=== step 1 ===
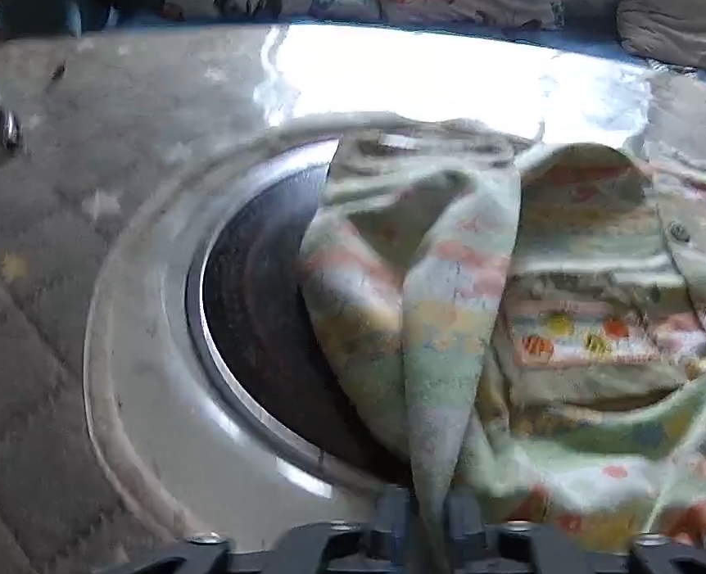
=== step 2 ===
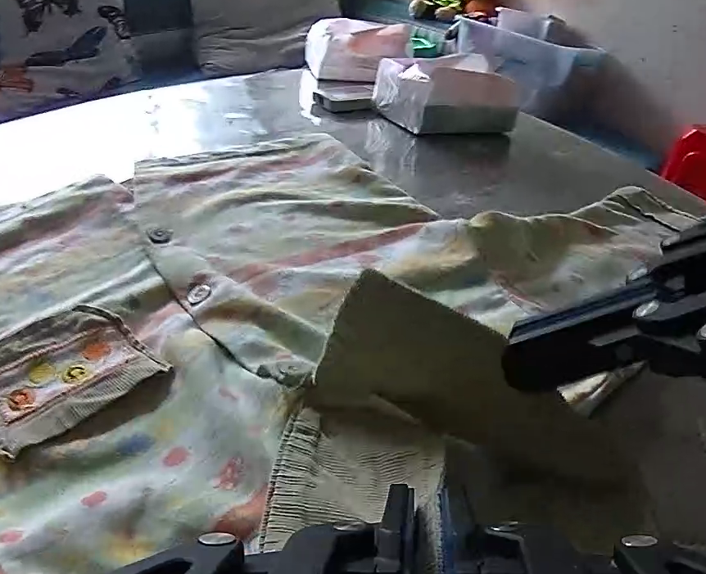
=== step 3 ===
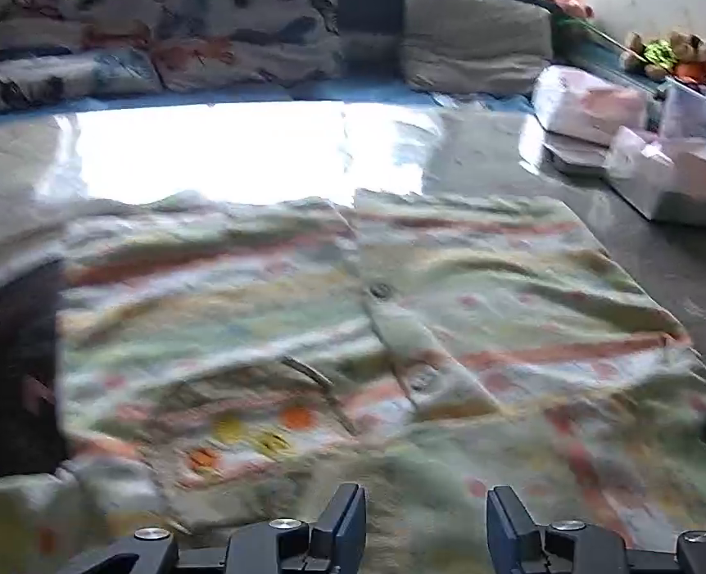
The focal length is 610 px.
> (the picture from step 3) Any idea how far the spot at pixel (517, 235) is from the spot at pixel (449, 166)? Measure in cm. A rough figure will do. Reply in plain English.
Measured in 3D, the distance from the spot at pixel (517, 235) to the spot at pixel (449, 166) is 12 cm.
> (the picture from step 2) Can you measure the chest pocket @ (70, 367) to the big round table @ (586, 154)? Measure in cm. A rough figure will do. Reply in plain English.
From the chest pocket @ (70, 367) to the big round table @ (586, 154) it is 52 cm.
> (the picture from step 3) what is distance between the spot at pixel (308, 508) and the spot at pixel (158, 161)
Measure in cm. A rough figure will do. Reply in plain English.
The distance from the spot at pixel (308, 508) to the spot at pixel (158, 161) is 31 cm.
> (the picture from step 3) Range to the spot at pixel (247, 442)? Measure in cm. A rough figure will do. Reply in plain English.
The spot at pixel (247, 442) sits 22 cm from the camera.
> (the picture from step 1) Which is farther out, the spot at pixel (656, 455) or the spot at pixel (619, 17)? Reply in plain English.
Of the pair the spot at pixel (656, 455) and the spot at pixel (619, 17), the one farther out is the spot at pixel (619, 17).
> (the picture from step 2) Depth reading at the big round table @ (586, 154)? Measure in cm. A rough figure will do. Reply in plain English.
The image puts the big round table @ (586, 154) at a depth of 58 cm.
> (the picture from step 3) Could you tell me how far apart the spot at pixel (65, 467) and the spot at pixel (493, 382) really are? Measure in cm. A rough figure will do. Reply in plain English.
Between the spot at pixel (65, 467) and the spot at pixel (493, 382), the distance is 18 cm.
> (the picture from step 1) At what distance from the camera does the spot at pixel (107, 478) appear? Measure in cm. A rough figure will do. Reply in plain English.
The spot at pixel (107, 478) is at a depth of 19 cm.
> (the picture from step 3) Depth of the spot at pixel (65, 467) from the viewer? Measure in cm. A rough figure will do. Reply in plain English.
Relative to the camera, the spot at pixel (65, 467) sits at a depth of 19 cm.
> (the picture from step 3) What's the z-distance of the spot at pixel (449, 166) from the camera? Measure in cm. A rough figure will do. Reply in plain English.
Along the camera's viewing axis, the spot at pixel (449, 166) is 48 cm out.
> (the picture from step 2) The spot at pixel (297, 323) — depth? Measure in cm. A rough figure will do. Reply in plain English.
As far as I can tell, the spot at pixel (297, 323) is 27 cm from the camera.
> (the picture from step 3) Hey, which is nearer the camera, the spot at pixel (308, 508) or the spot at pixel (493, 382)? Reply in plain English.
Of the spot at pixel (308, 508) and the spot at pixel (493, 382), the lower depth value goes to the spot at pixel (308, 508).
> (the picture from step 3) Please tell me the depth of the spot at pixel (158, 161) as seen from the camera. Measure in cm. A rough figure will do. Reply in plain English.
From where the picture was taken, the spot at pixel (158, 161) is about 42 cm away.
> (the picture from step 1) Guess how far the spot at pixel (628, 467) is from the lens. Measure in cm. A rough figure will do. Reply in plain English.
The spot at pixel (628, 467) lies at roughly 18 cm from the camera.
